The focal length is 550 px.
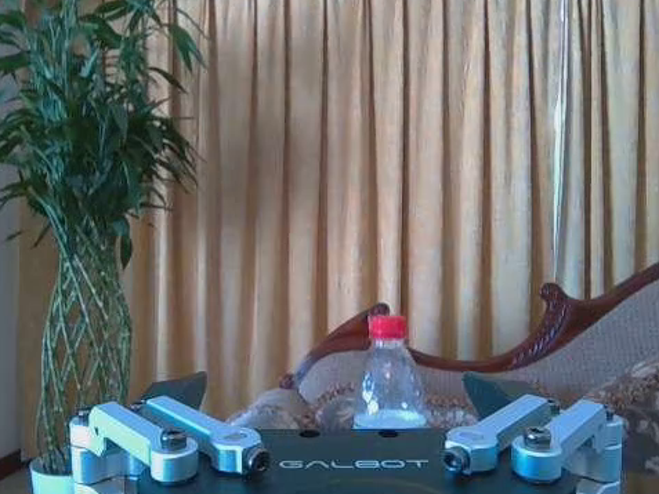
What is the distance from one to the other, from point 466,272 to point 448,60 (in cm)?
92.2

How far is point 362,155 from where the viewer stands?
2426 mm

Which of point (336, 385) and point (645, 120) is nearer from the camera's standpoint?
point (336, 385)

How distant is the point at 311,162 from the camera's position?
246.2 centimetres

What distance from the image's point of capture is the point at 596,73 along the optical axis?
7.556ft

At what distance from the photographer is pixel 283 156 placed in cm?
247.8

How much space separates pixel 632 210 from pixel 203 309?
1901mm

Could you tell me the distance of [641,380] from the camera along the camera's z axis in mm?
1520

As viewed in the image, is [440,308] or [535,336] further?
[440,308]

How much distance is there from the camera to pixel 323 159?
2457 millimetres

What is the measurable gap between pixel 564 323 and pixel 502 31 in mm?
1293

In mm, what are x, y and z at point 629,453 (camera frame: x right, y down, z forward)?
(778, 538, 1423)

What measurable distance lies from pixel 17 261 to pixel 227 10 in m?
1.584

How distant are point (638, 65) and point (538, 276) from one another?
38.16 inches

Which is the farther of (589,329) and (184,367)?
(184,367)

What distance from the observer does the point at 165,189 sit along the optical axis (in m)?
2.526

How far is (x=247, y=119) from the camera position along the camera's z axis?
250.0 cm

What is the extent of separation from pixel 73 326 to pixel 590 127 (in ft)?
7.073

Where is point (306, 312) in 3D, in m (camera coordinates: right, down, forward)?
(-0.108, 0.298, 2.460)

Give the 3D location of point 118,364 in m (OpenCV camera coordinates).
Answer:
(-0.743, 0.415, 1.870)

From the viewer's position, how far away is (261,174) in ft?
8.166
